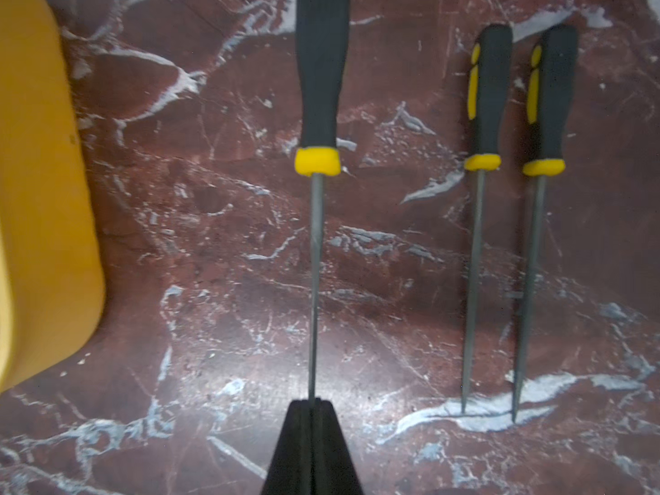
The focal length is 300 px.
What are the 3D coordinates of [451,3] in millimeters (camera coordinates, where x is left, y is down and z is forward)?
(-63, -119, 162)

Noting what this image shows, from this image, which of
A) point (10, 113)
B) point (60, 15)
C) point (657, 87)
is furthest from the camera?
point (60, 15)

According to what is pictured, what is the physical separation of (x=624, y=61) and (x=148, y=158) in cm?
25.5

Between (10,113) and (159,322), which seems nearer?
(10,113)

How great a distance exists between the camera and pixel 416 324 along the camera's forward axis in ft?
0.547

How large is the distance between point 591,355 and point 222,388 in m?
0.194

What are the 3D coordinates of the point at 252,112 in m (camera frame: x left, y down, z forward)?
(0.045, -0.073, 0.171)

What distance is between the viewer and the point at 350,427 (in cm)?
17.1

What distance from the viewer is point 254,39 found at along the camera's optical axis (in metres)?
0.170

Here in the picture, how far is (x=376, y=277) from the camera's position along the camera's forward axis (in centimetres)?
16.8

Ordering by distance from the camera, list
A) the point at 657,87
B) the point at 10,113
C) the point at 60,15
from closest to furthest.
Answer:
the point at 10,113
the point at 657,87
the point at 60,15

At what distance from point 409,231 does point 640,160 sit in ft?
0.366

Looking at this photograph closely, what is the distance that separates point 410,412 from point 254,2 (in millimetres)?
230

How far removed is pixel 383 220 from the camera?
16.7 cm

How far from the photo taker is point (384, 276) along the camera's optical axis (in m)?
0.167

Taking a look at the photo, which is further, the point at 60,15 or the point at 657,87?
the point at 60,15

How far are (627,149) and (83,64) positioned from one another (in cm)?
30.7

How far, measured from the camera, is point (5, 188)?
0.404 feet

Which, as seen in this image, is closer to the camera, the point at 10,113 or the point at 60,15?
the point at 10,113

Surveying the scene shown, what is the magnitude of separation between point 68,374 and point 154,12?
0.218m

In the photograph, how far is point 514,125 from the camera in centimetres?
16.1

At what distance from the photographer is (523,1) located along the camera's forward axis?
0.159 meters

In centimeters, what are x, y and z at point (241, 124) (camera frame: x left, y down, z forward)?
(5.2, -6.6, 17.2)
